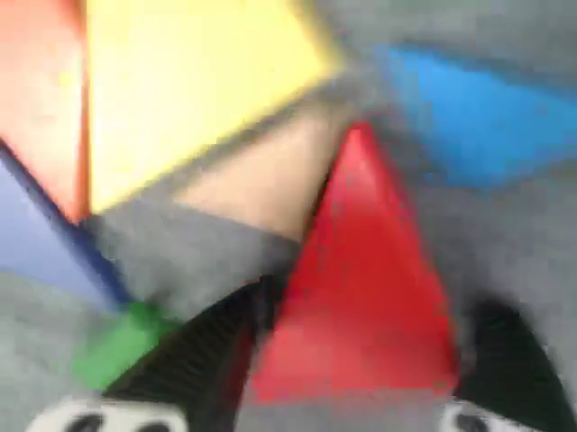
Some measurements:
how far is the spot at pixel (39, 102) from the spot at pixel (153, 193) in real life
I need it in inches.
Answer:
Looks like 1.3 in.
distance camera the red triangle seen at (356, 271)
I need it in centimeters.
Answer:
Close to 9.2 cm.
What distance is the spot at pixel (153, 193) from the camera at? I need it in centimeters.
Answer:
It's 10.4 cm away.
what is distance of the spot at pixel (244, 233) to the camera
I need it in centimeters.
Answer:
Looks like 10.7 cm.
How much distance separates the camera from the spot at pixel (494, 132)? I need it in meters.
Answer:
Depth: 0.082 m.
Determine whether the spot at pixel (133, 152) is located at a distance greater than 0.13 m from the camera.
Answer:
No.
